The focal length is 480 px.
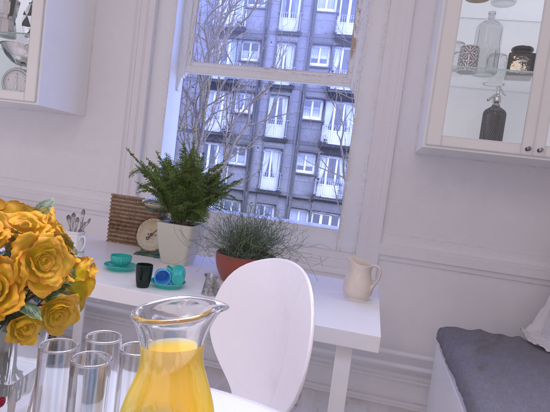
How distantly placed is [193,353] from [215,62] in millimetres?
2355

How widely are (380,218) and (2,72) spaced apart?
1.98 meters

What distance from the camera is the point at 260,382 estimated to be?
119 centimetres

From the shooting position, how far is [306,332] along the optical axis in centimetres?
101

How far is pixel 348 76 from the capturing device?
8.22 feet

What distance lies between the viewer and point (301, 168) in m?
5.80

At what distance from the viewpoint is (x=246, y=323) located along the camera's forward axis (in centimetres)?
126

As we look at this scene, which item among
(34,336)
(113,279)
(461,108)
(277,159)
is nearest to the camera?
(34,336)

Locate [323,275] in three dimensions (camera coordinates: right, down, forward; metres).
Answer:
(0.25, 0.36, 2.44)

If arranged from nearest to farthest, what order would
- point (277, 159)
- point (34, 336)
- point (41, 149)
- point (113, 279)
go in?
point (34, 336) < point (113, 279) < point (41, 149) < point (277, 159)

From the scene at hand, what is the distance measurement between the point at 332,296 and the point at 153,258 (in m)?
0.80

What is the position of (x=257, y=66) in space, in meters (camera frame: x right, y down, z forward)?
(-0.10, -0.77, 2.61)

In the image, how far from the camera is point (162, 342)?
0.51 metres

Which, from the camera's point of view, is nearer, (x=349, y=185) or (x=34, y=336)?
(x=34, y=336)

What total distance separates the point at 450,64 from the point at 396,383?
1.53m

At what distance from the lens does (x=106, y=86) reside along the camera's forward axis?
2.64 m

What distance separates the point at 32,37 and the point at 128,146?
687 millimetres

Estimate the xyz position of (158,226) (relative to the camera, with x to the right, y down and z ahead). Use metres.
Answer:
(-0.48, 0.09, 1.97)

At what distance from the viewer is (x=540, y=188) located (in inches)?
87.2

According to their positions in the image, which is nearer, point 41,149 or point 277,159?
point 41,149

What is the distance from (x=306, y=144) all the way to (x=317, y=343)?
11.9 ft

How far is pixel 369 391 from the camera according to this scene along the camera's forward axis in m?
2.37

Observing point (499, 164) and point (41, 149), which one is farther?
point (41, 149)
